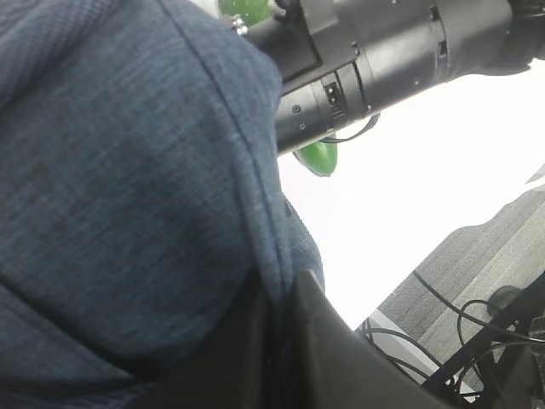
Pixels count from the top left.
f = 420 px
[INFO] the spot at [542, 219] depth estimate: 1.64 m.
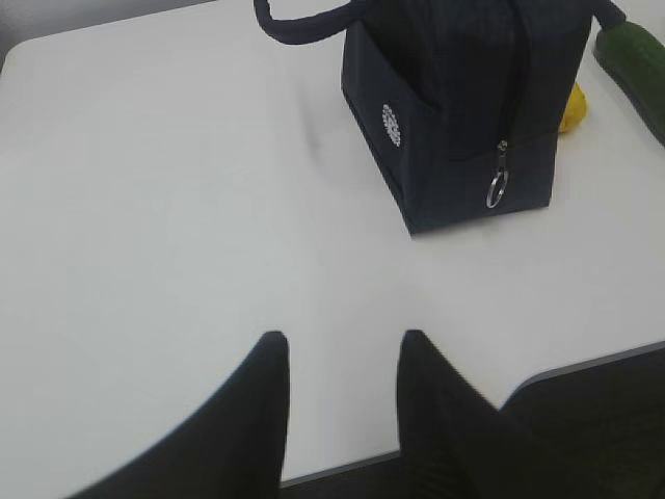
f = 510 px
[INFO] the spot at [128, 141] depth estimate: 0.53 m.
